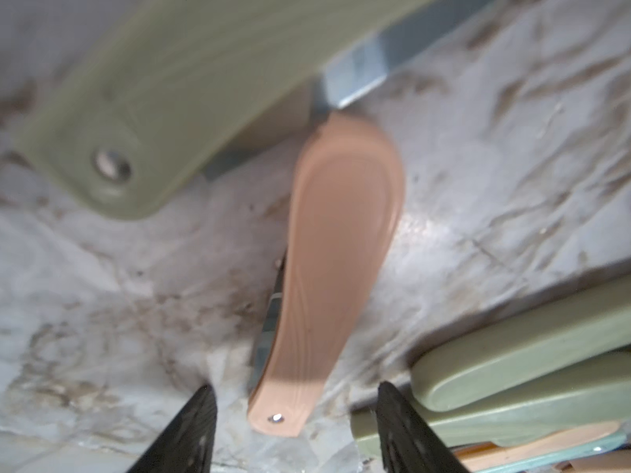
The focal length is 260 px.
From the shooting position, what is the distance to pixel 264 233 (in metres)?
0.061

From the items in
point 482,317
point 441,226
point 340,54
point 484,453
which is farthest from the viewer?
point 484,453

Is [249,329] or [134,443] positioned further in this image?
[134,443]

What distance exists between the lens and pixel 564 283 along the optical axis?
84 millimetres

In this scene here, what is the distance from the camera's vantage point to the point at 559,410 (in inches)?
4.09

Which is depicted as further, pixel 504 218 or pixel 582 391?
pixel 582 391

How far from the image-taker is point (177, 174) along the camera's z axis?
0.051 meters

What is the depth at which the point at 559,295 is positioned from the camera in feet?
0.284

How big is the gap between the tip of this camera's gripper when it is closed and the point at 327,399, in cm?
1.4

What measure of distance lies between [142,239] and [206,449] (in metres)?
0.066

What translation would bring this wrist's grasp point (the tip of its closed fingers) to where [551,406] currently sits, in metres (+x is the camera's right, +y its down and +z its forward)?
(0.093, 0.004, 0.008)

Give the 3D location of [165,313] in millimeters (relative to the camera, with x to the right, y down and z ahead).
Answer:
(-42, 20, 69)

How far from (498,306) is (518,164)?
1.74 inches

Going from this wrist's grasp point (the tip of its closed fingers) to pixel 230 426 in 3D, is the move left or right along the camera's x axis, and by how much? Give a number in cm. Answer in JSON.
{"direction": "left", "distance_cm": 2.7}

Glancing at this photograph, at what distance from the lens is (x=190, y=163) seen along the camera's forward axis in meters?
0.051

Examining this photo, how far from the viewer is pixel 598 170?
0.065 m

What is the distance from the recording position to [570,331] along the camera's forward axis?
0.272 ft

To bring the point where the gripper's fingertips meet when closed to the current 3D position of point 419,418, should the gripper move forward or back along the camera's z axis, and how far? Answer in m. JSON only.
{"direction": "back", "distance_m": 0.018}

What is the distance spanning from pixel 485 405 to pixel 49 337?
0.464 feet

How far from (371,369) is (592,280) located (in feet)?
0.231

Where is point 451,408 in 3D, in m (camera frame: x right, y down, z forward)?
(0.048, 0.057, 0.096)

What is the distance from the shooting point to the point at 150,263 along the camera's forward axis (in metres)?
0.061

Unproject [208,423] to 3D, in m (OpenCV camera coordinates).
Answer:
(-0.035, 0.057, 0.081)

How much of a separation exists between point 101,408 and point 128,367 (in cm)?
2.7

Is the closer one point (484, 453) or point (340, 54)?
point (340, 54)

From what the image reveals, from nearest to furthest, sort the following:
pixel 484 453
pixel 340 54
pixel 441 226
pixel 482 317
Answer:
pixel 340 54, pixel 441 226, pixel 482 317, pixel 484 453

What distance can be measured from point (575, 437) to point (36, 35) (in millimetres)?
204
